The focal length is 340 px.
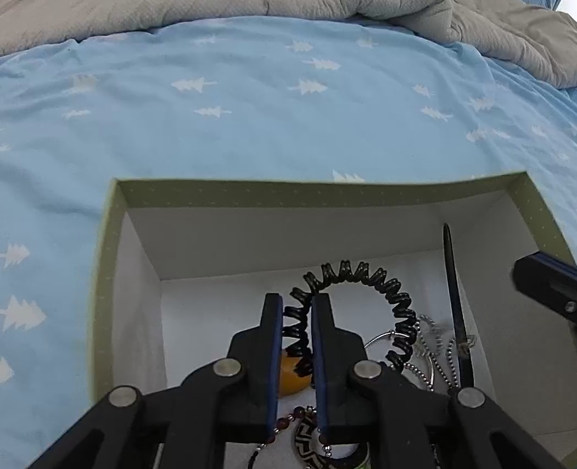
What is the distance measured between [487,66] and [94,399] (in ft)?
2.061

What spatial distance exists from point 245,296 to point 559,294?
0.184 m

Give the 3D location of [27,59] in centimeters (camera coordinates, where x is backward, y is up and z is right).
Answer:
(-31.7, 23.7, -36.9)

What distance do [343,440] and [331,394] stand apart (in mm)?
12

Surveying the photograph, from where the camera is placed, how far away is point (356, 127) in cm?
33.1

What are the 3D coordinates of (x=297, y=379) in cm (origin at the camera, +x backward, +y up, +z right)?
(-18.3, -8.4, 0.5)

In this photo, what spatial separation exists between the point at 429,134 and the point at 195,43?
1.015ft

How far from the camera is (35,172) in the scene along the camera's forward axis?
241 mm

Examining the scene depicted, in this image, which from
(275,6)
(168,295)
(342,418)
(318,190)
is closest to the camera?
(342,418)

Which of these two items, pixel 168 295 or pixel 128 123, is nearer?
pixel 168 295

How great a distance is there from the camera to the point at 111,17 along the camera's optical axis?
354mm

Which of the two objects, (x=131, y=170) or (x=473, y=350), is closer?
(x=473, y=350)

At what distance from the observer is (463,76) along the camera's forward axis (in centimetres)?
43.0

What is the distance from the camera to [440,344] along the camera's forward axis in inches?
8.80

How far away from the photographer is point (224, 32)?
385 millimetres

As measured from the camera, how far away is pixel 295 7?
418 millimetres

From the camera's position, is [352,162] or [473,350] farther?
[352,162]

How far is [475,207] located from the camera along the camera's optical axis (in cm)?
19.7

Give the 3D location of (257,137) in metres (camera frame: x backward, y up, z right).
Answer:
(-0.302, 0.089, -0.029)

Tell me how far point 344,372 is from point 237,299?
14.7 cm

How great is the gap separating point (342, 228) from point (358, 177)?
120 millimetres

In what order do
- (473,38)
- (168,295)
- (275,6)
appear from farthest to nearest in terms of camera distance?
(473,38) → (275,6) → (168,295)

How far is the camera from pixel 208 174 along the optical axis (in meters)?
0.270
